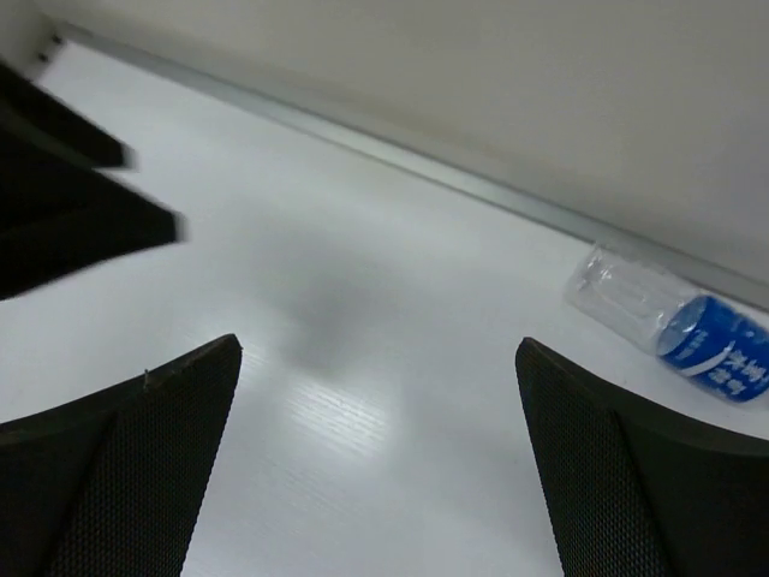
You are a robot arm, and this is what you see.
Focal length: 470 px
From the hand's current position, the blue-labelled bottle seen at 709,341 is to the right.
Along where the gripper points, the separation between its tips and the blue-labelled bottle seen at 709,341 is 0.122 meters.
